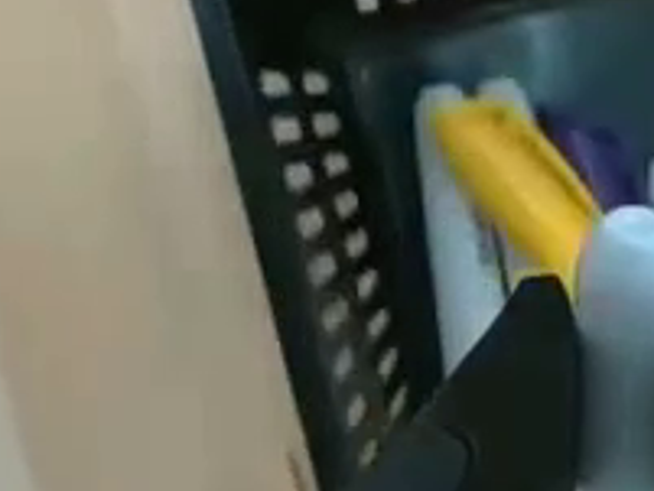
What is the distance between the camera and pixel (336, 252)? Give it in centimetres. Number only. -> 16.3
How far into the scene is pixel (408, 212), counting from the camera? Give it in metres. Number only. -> 0.189
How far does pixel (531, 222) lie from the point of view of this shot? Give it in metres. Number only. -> 0.169
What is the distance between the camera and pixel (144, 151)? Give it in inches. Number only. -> 7.7
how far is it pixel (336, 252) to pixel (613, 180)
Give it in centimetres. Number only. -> 5.2
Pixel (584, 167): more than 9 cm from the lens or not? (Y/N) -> Y
